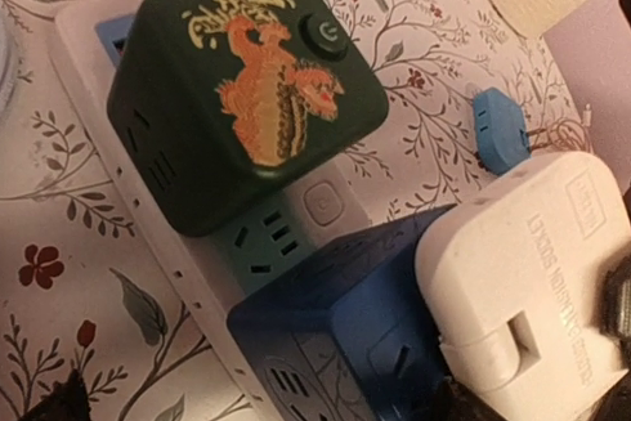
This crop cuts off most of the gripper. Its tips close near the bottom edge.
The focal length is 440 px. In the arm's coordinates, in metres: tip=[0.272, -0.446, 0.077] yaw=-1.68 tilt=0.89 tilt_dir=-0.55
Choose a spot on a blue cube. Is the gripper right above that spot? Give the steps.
Blue cube: at (354, 350)
Where the gripper would land: (174, 382)
Offset right in the image ≈ 0.013 m
Offset up in the image ≈ 0.015 m
Image right, in the arm's axes = (cos(yaw), sin(yaw)) = (cos(-1.68), sin(-1.68)) = (-0.109, -0.994)
Image up, in the arm's axes = (-sin(yaw), cos(yaw)) = (0.994, -0.109)
Move = offset right · image right + offset up · image up = 0.013 · (-0.109, -0.994) + 0.015 · (0.994, -0.109) = (0.013, -0.015) m
Goal = tip + move = (0.272, -0.446) + (0.013, -0.015) = (0.285, -0.461) m
Distance to move = √(0.013² + (-0.015)²) = 0.01985 m
Lined up (within 0.02 m)? 0.01985 < 0.02, so yes
